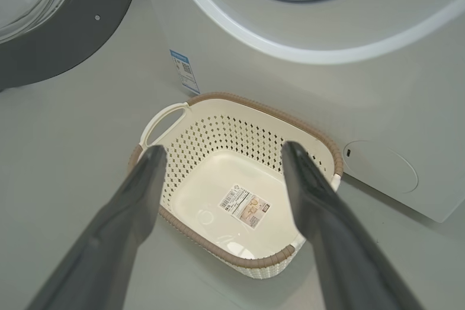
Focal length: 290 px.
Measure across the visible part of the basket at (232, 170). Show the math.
Actual size: about 22.9 cm
Opposite edges: (191, 239), (271, 108)
Size in the image = sqrt((271 - 191)^2 + (239 - 108)^2) = 153 px
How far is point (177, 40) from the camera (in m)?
0.58
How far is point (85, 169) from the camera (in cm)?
63.5
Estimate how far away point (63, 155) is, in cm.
67.8
